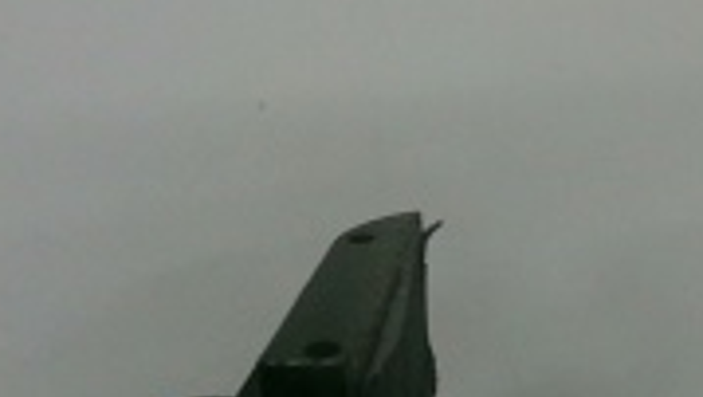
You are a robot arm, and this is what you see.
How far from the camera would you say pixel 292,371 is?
About 7.3 cm from the camera.
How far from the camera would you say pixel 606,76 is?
About 16.5 cm from the camera.
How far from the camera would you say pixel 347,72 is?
About 16.4 cm from the camera.
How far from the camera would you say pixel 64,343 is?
About 13.2 cm from the camera.
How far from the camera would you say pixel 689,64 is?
About 16.8 cm from the camera.
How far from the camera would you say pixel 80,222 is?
About 14.5 cm from the camera.
